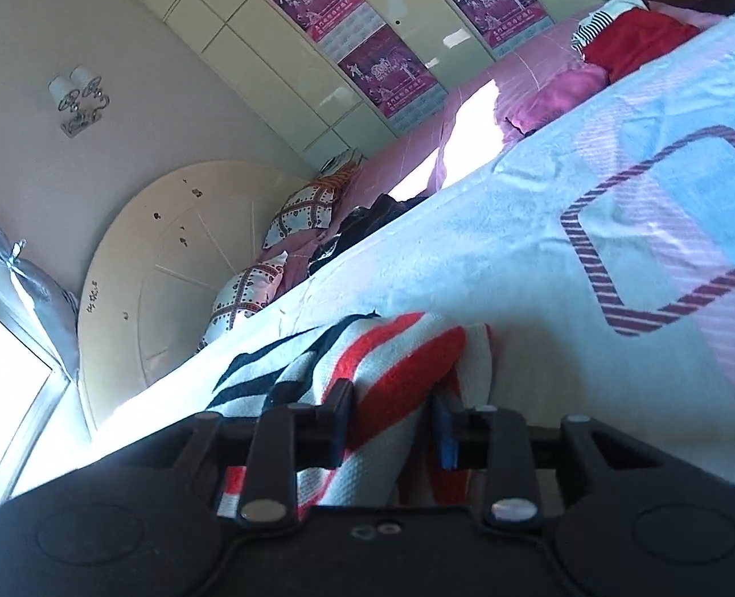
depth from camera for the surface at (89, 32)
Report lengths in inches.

64

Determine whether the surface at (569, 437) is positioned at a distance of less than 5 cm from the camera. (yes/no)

No

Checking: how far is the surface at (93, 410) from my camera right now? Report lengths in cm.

113

